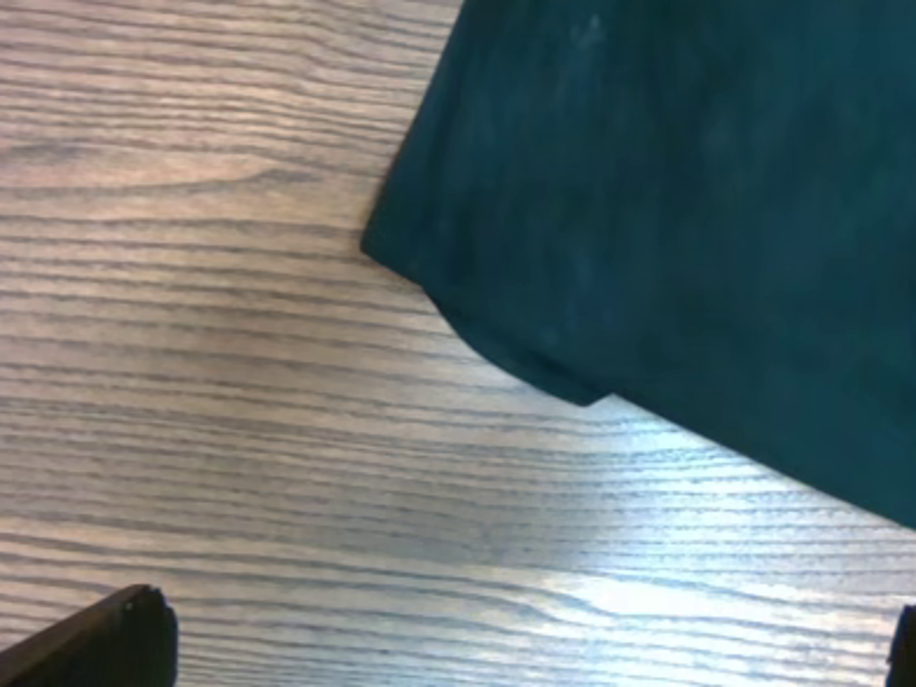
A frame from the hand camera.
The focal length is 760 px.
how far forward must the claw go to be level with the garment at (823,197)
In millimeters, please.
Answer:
approx. 176 millimeters
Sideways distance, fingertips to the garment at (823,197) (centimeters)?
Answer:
right by 9.4 centimeters
